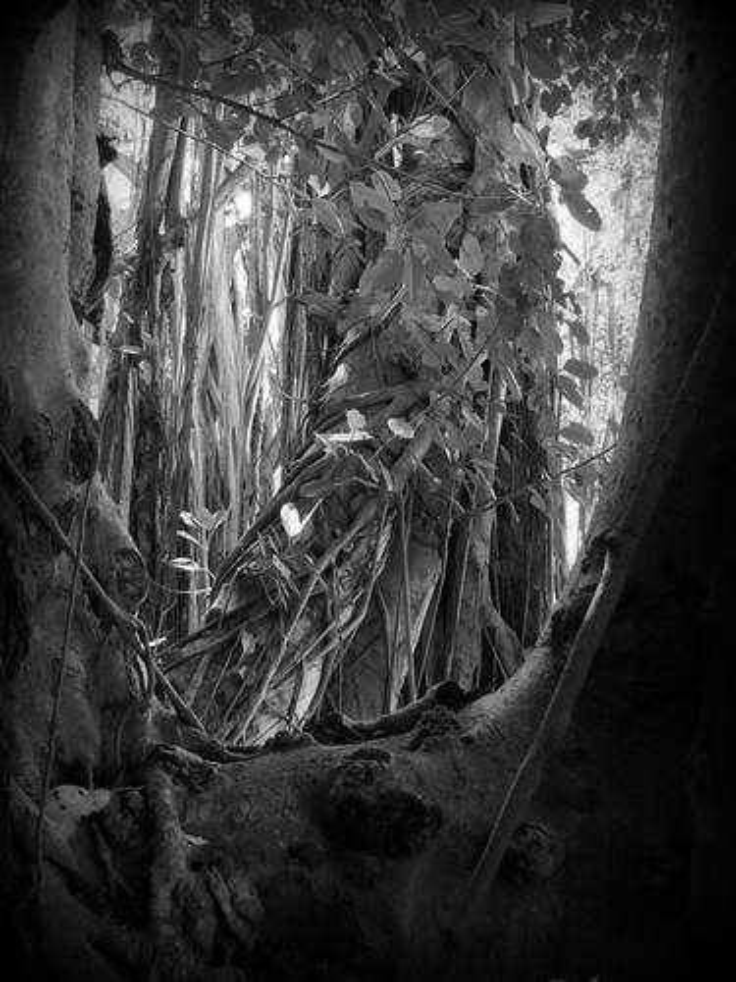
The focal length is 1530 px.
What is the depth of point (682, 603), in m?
1.974
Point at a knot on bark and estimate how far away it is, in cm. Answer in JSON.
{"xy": [377, 810], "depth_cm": 193.1}
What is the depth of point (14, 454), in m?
2.025
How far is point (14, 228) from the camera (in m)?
2.001
